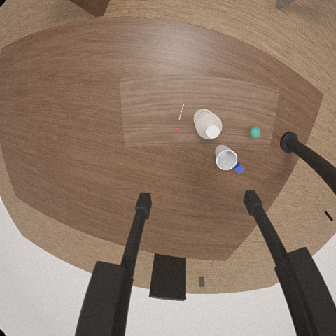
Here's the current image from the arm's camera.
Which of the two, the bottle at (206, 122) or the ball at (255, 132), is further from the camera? The ball is the farther one.
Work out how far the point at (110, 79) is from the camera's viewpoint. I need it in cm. I'd estimate 44.5 cm.
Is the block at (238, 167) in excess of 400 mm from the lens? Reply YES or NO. YES.
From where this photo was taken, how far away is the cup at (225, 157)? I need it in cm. The depth is 52.3 cm.
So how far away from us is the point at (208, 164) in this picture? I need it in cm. Approximately 56.1 cm.
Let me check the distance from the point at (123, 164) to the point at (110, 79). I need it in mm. The distance is about 328 mm.
